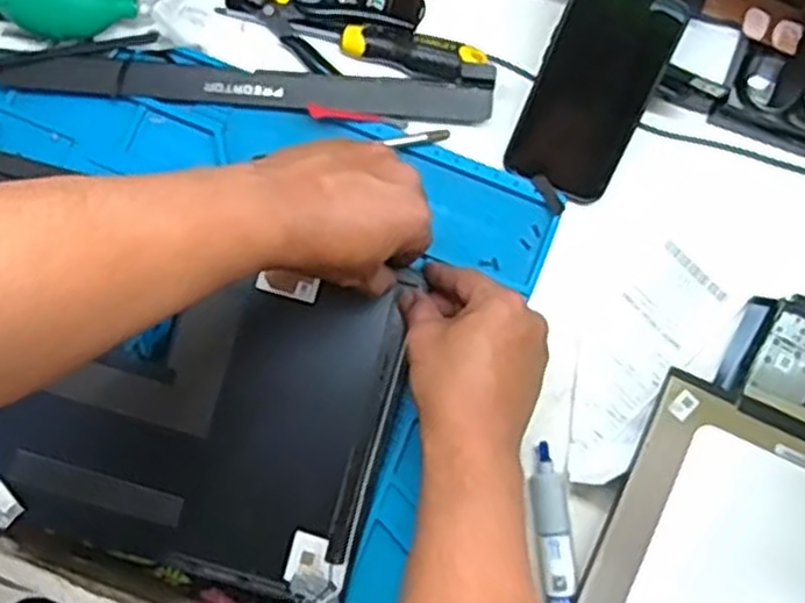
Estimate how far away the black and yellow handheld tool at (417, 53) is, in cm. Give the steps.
Edge pixels: (338, 40), (496, 70)
Real size parallel to the image plane ≈ 11.3 cm
Size in the image = sqrt((496 - 338)^2 + (70 - 40)^2) = 161 px
Focal length ≈ 850 px
Distance = focal length * real size / size in the image = 850 * 11.3 / 161 = 59.7 cm
